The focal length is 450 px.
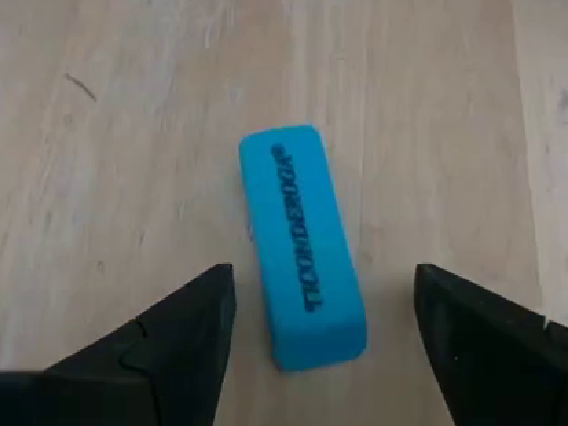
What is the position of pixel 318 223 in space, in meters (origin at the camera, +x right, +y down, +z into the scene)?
(0.008, 0.002, 0.107)

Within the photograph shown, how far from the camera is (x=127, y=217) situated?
117mm

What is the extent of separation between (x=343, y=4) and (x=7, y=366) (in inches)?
5.49

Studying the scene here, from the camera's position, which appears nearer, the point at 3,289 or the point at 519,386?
the point at 519,386

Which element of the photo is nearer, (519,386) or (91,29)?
(519,386)

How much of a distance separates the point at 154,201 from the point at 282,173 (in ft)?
0.117

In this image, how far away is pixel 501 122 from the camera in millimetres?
132

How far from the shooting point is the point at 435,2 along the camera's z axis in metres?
0.147

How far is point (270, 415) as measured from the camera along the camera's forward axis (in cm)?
10.3

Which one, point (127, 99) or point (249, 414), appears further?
point (127, 99)

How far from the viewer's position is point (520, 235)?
0.120 m

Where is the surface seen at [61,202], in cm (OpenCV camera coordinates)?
(-5.9, -0.3, 11.8)

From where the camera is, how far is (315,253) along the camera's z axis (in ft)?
0.344

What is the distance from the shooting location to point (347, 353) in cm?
10.3

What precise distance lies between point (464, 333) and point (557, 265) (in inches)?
2.07

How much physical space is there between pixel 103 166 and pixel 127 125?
0.55 inches

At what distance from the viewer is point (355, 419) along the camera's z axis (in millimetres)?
103
